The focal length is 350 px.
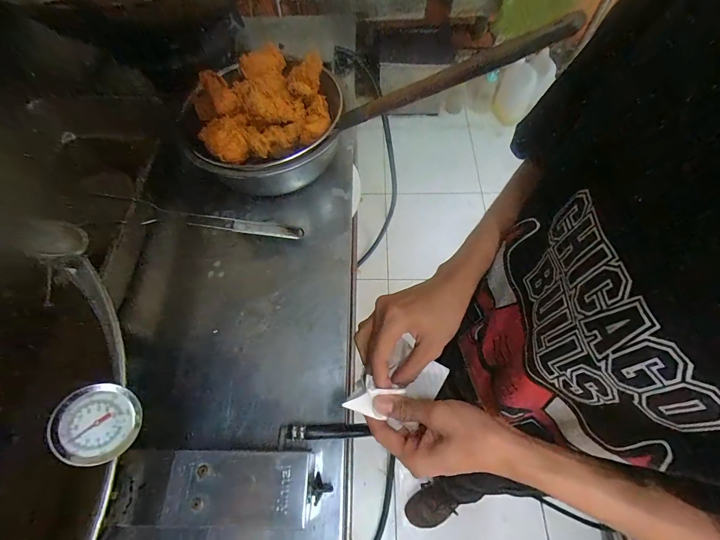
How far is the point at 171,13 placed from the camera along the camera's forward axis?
48.9 centimetres

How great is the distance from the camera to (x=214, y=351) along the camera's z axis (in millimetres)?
598

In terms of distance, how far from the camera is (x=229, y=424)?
541 millimetres

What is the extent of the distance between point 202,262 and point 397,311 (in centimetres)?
50.8

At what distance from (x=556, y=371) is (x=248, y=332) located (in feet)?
1.645

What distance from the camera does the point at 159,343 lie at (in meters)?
0.589

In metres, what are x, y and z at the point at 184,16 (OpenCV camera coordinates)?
(-0.258, -0.372, 0.506)

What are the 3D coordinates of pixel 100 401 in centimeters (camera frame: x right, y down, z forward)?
(-19.1, 9.6, 25.4)

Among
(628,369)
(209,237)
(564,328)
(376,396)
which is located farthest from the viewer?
(209,237)

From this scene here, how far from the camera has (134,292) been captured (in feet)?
2.136

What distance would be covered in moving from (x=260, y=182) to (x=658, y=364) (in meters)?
0.655

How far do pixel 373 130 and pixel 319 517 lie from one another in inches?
25.18

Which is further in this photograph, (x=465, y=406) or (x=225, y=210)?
(x=225, y=210)

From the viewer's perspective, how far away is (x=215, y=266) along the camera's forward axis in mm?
682

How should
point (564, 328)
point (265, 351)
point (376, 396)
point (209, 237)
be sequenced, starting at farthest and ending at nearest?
point (209, 237), point (265, 351), point (376, 396), point (564, 328)

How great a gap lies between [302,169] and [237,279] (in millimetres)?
254

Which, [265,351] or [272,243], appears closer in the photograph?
[265,351]

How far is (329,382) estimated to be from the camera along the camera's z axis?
1.896ft

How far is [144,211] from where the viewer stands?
617mm

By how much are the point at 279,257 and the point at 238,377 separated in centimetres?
25.1

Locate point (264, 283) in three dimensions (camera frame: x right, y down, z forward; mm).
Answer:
(-191, 25, 690)

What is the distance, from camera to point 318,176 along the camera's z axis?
0.718 meters

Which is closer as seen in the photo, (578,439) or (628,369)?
(628,369)
